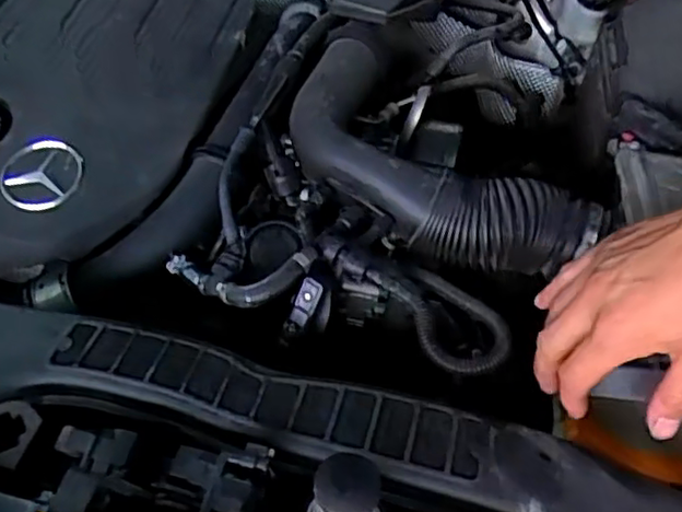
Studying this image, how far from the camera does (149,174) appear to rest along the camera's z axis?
1.940 ft

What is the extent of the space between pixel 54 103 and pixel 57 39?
9.1cm

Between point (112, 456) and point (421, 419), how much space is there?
0.184 metres

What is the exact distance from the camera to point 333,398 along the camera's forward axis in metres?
0.443

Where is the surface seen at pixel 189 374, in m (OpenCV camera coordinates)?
(-0.098, 0.077, 0.454)

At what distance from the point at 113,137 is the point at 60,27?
0.553 ft

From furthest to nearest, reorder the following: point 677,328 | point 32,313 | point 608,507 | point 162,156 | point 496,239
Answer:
point 162,156
point 496,239
point 32,313
point 608,507
point 677,328

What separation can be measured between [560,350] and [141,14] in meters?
0.518

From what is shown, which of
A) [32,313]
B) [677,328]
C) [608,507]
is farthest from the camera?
[32,313]

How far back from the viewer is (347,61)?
2.108 feet

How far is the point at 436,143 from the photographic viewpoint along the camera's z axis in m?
0.730

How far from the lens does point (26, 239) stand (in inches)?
22.58

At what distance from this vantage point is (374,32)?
66.5 cm

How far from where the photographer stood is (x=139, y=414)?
1.482 feet

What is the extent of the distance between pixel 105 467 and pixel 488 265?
0.313 meters

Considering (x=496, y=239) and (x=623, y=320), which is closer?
(x=623, y=320)

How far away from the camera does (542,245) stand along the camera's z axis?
541mm

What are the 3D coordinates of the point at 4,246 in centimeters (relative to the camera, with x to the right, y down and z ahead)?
(-27.4, -0.8, 57.3)

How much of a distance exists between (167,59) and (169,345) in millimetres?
310

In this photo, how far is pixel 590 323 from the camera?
0.400m

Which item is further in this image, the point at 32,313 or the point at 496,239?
the point at 496,239

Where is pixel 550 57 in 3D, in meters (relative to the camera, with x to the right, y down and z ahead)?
(0.278, -0.263, 0.933)

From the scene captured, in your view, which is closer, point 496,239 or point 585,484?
point 585,484
